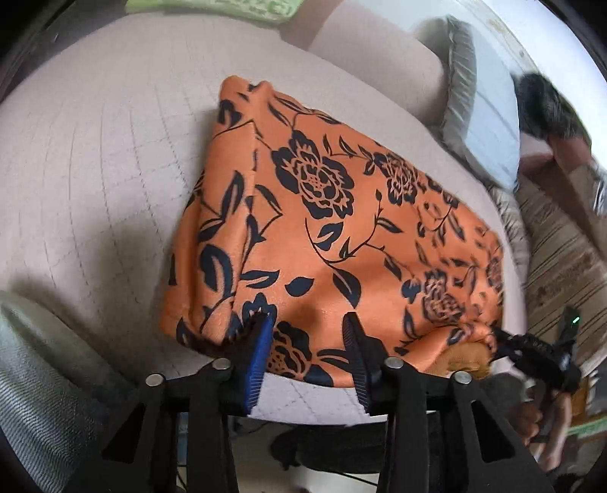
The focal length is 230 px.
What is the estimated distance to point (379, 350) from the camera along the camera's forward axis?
8.2 centimetres

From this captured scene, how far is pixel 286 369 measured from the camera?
116mm

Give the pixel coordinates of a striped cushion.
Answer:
[562,266]

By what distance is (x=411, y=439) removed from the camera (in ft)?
0.13

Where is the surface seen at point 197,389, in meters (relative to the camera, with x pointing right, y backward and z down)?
(-0.035, -0.059, 0.043)

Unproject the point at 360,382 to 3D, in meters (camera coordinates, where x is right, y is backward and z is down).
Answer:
(0.019, -0.075, 0.048)

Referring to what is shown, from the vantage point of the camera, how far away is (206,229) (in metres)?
0.10

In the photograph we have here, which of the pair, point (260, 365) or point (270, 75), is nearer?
point (260, 365)

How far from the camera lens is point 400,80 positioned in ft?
1.45

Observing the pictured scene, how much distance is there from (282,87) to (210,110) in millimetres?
133

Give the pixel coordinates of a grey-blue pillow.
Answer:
[478,106]

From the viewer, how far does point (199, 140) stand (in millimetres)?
167

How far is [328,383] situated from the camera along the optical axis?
116 millimetres

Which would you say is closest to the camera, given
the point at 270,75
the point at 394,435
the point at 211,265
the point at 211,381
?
the point at 394,435

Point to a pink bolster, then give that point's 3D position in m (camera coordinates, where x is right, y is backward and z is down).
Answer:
[379, 57], at (0.181, -0.408, -0.484)

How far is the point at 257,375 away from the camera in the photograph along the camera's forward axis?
0.241 ft

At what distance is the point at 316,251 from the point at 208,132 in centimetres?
14.5

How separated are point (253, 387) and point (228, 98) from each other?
167mm

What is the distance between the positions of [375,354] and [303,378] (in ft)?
0.18

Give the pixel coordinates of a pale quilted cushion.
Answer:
(95, 152)

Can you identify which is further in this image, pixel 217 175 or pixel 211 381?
pixel 217 175
